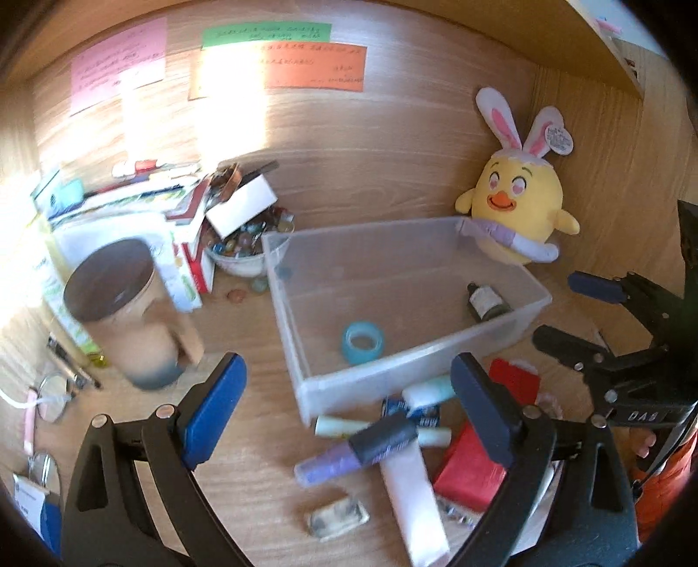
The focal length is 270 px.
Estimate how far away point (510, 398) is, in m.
0.072
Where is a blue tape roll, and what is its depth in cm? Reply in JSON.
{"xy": [363, 342], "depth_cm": 24.7}
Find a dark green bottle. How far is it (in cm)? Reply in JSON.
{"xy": [485, 302], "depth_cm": 25.2}
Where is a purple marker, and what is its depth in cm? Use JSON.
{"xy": [357, 449], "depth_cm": 15.2}
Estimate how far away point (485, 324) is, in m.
0.187
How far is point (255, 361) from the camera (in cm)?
23.1
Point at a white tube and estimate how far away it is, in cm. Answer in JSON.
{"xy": [414, 501], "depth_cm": 13.4}
